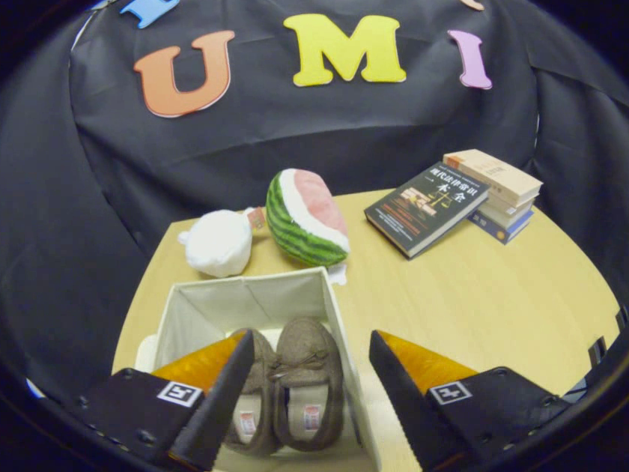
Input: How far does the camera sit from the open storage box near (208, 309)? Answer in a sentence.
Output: Relative to the camera, the open storage box near (208, 309) sits at a depth of 0.302 m.
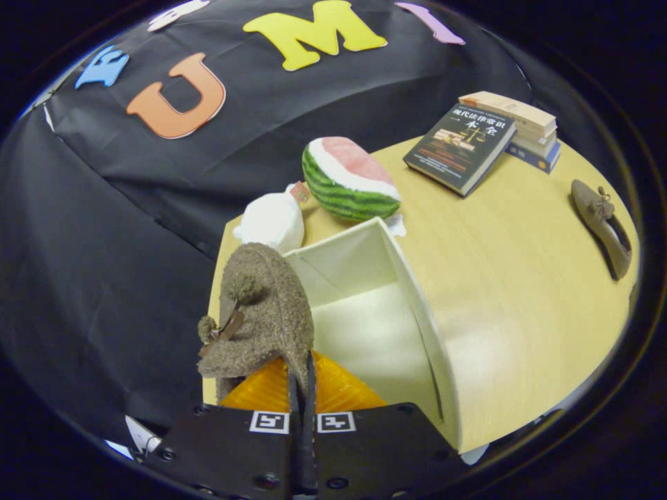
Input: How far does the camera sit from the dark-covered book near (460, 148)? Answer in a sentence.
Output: Relative to the camera, the dark-covered book near (460, 148) sits at a depth of 0.363 m.
